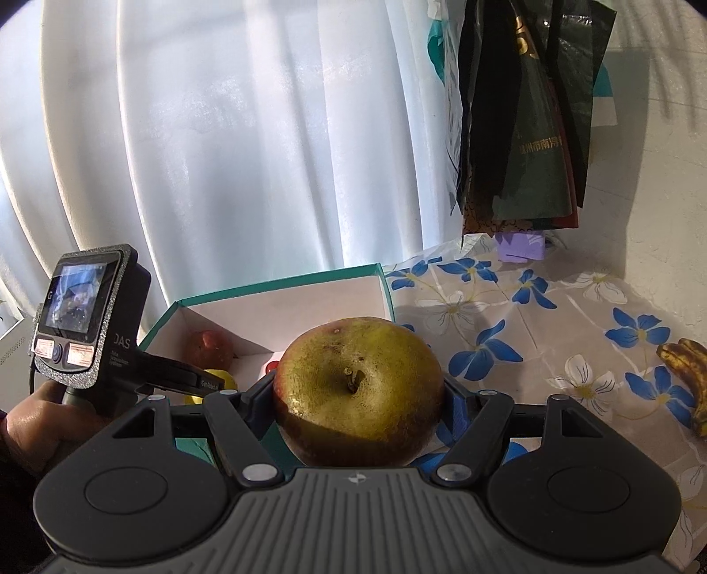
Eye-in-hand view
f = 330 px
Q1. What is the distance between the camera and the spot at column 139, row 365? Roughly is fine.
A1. The image puts the spot at column 139, row 365 at a depth of 157 mm.

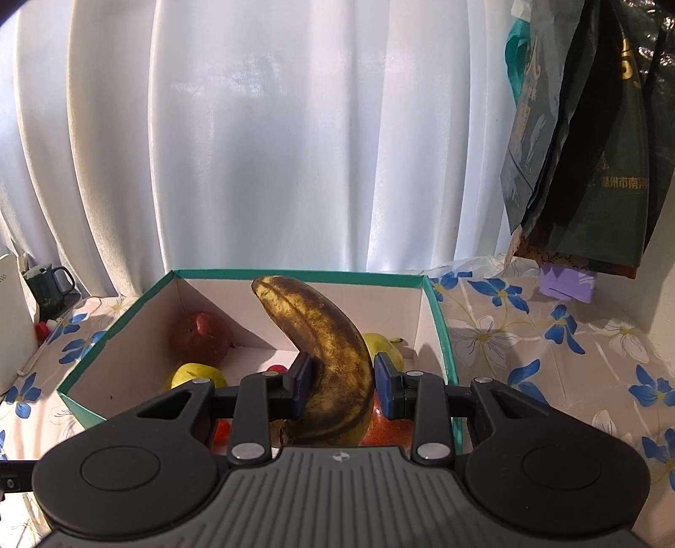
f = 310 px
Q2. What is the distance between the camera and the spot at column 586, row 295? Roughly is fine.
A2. The image puts the spot at column 586, row 295 at a depth of 299 mm.

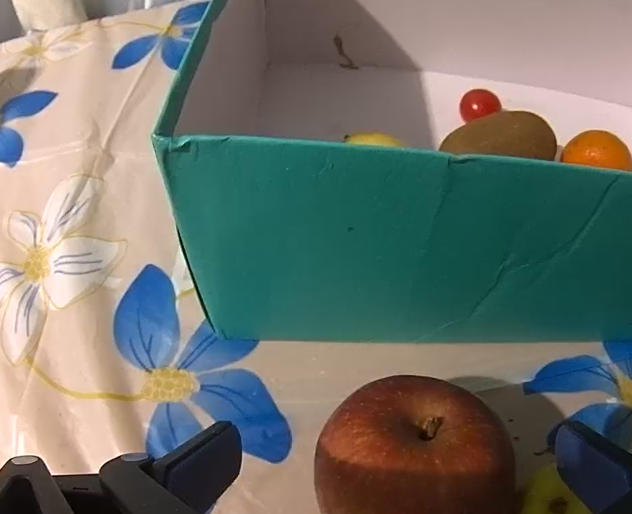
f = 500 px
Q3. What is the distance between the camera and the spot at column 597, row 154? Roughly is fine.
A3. The image puts the spot at column 597, row 154 at a depth of 233 mm.

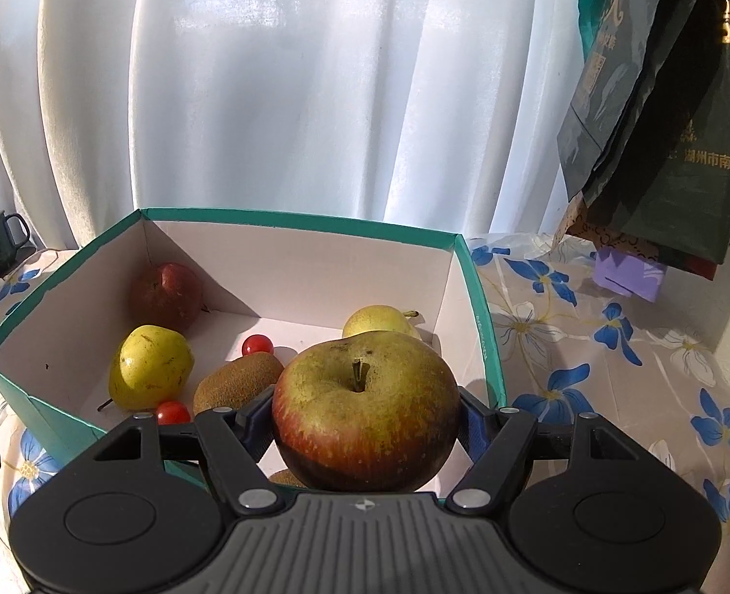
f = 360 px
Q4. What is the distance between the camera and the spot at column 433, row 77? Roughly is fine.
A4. The image puts the spot at column 433, row 77 at a depth of 369 mm.

